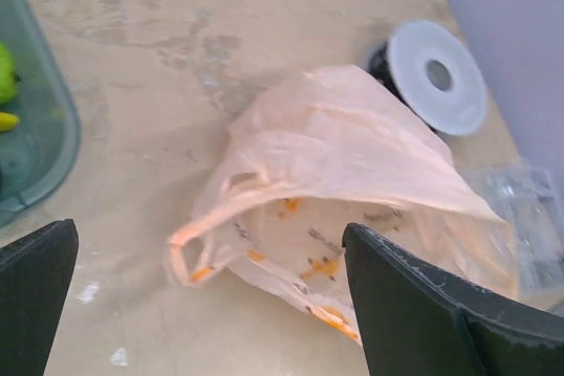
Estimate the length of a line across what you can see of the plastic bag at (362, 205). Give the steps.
Physical size ≈ 31.2 cm
Endpoints: (224, 160), (513, 256)
Apparent size = √((513 - 224)² + (256 - 160)²) = 305 px
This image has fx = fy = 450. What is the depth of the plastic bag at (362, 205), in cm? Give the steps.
Depth = focal length × physical size / apparent size = 450 × 31.2 / 305 = 46.0 cm
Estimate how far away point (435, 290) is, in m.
0.09
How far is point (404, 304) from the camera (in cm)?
9.8
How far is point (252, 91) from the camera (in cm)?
61.6
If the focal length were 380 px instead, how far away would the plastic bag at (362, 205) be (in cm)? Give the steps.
Depth = focal length × physical size / apparent size = 380 × 31.2 / 305 = 38.9 cm
